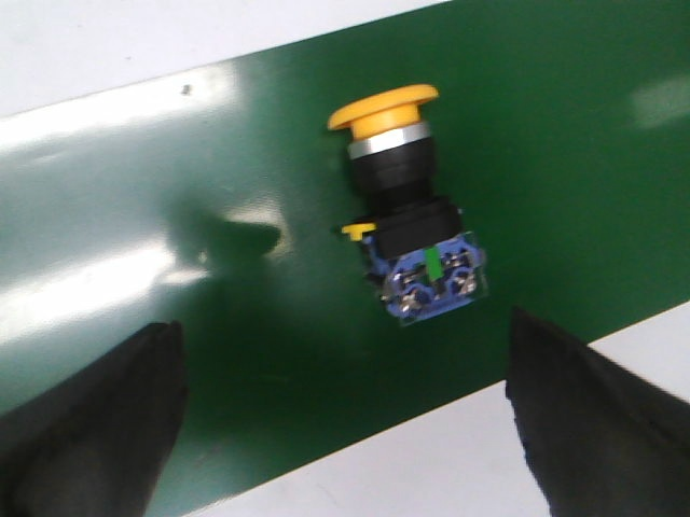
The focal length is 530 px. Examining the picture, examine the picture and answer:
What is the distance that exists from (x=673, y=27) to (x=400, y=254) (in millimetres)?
152

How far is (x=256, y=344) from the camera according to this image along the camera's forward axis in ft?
0.614

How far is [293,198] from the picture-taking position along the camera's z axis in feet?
0.619

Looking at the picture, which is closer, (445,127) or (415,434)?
(445,127)

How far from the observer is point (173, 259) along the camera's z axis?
183 mm

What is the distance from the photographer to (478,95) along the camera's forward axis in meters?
0.197

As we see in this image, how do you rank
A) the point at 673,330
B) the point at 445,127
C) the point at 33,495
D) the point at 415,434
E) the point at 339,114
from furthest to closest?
the point at 673,330 → the point at 415,434 → the point at 445,127 → the point at 339,114 → the point at 33,495

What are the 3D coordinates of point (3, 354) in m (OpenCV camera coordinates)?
(-0.111, 0.039, 0.172)

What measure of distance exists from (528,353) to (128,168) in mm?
140

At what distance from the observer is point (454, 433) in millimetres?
264

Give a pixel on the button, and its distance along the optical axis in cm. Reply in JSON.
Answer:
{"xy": [404, 226], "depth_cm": 16.4}

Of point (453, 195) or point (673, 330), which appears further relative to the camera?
point (673, 330)

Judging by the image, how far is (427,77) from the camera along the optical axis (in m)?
0.194

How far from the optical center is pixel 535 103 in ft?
0.660

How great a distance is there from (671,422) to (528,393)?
36 mm

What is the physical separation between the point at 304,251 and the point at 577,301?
0.348 feet

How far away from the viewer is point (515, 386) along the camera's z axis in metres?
0.113

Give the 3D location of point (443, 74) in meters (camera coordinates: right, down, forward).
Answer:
(0.036, -0.059, 0.195)
